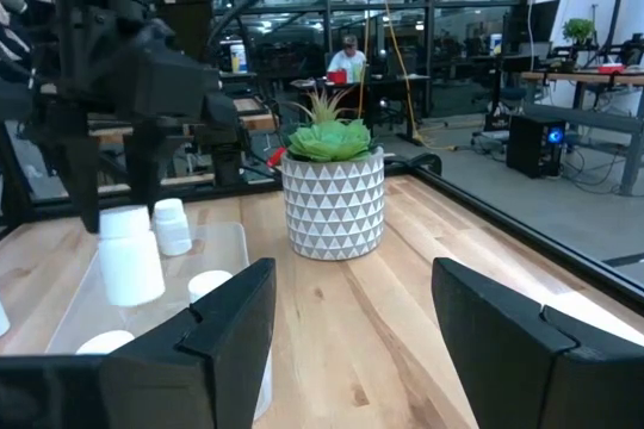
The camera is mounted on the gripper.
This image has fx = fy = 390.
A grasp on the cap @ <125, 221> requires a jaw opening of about 21 mm.
